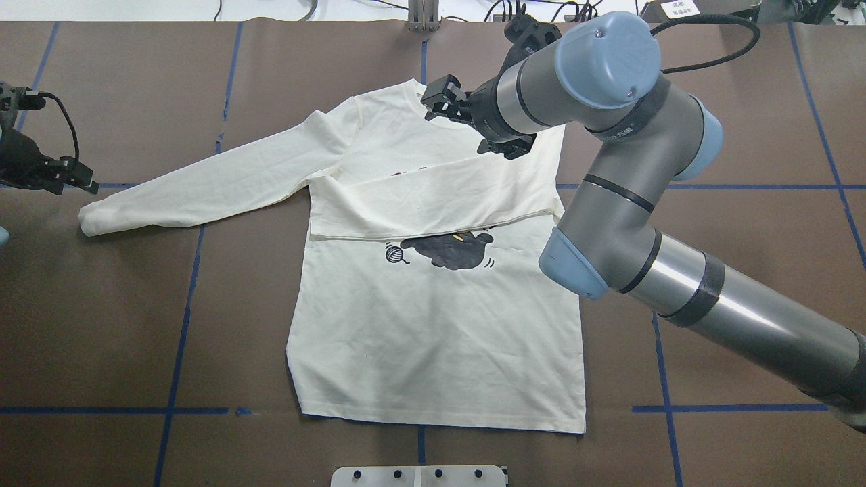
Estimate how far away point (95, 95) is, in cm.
97.1
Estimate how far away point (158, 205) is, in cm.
87.8
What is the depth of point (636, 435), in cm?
74.6
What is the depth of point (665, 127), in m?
0.432
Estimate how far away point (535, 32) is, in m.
0.529
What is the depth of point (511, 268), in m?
0.832
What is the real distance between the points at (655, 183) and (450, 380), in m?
0.465
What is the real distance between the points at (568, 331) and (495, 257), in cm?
17.7
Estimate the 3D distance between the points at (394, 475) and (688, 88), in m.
0.932
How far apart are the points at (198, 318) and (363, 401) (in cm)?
31.7
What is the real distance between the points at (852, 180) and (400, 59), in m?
0.925
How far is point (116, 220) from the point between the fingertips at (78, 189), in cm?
9.2
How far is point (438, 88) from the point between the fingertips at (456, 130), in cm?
10.6
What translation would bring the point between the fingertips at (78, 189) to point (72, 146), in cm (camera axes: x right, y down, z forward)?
-6.9, -9.3, 7.6
